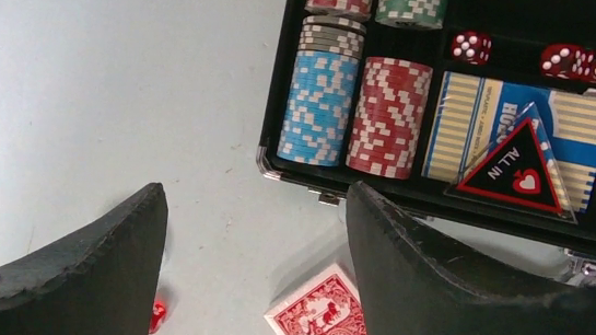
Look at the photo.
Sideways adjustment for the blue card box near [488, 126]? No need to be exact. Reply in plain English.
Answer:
Roughly 14cm to the right for the blue card box near [488, 126].
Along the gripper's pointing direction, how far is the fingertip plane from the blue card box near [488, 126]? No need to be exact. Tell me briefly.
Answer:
10cm from the fingertips.
